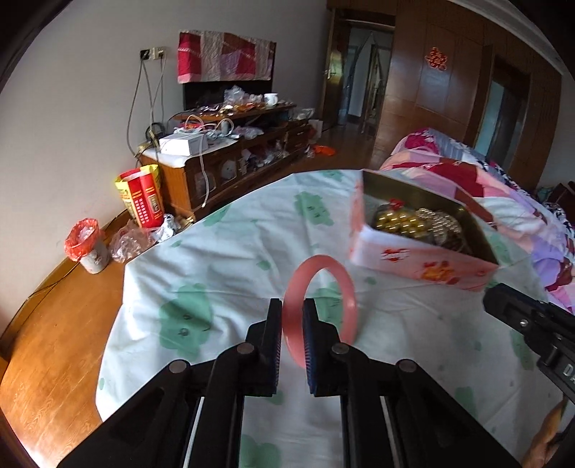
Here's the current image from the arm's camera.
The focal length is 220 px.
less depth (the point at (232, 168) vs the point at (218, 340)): The point at (218, 340).
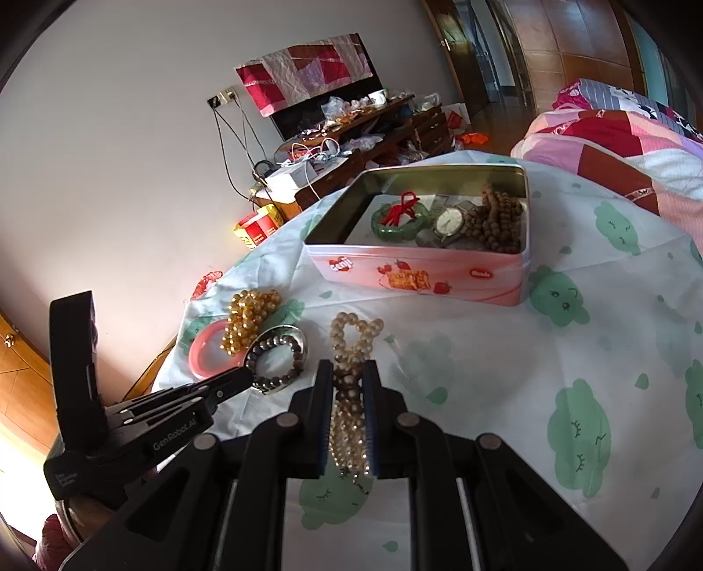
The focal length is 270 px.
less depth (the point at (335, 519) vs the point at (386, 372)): The point at (335, 519).
